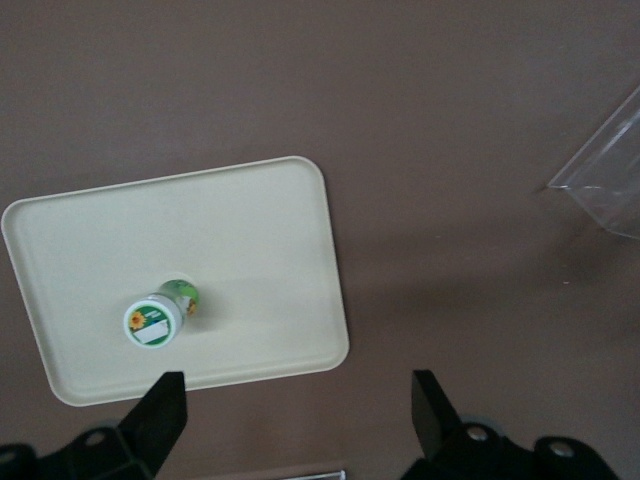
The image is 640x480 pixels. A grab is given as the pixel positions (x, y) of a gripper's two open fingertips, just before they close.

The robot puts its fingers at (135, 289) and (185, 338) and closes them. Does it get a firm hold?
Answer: Yes

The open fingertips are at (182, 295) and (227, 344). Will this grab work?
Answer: No

